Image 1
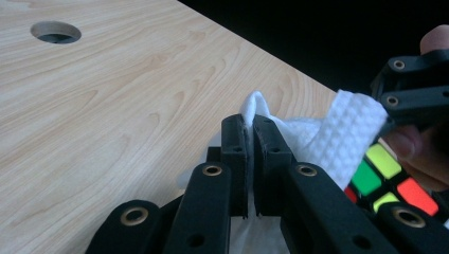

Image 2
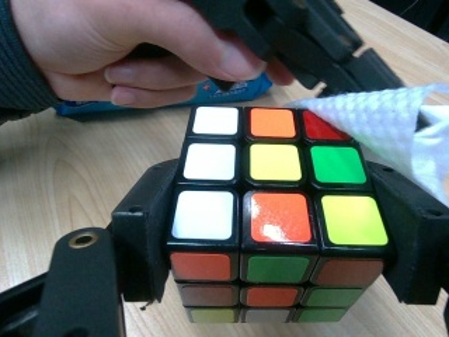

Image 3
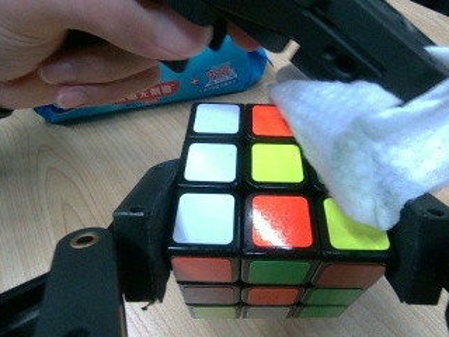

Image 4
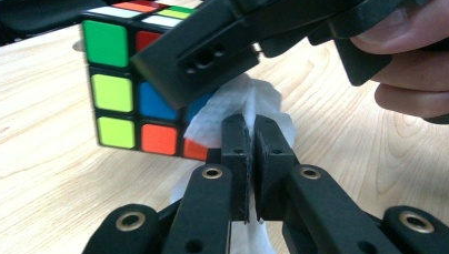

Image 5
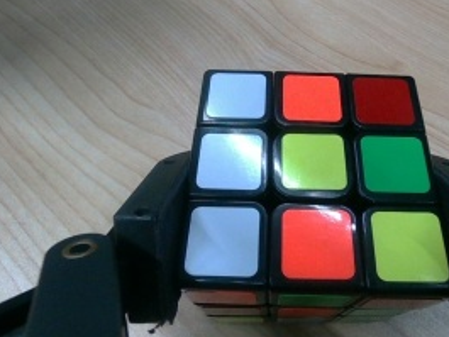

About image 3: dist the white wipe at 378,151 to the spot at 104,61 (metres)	0.101
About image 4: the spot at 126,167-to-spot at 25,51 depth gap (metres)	0.139
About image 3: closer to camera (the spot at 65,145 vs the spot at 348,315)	spot at 348,315
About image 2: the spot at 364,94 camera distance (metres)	0.104
